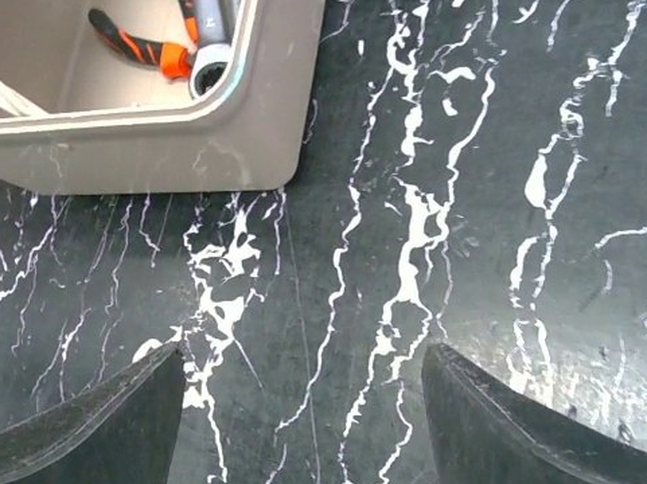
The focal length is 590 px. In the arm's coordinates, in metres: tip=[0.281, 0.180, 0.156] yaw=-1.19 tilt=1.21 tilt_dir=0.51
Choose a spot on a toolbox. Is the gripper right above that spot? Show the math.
Toolbox: at (20, 66)
Spot straight below the gripper: (403, 407)
Error right in the image ≈ -0.223 m
Error up in the image ≈ 0.218 m
Image right, in the arm's axes = (cos(yaw), sin(yaw)) = (cos(-1.19), sin(-1.19)) = (0.372, -0.928)
Image up, in the arm's axes = (-sin(yaw), cos(yaw)) = (0.928, 0.372)
Move = error right × image right + error up × image up = -0.223 × (0.372, -0.928) + 0.218 × (0.928, 0.372) = (0.119, 0.288) m
New position = tip + move = (0.281, 0.180) + (0.119, 0.288) = (0.400, 0.468) m
Distance to move = √(0.119² + 0.288²) = 0.312 m
Lined up (within 0.02 m)? 0.312 ≥ 0.02, so no
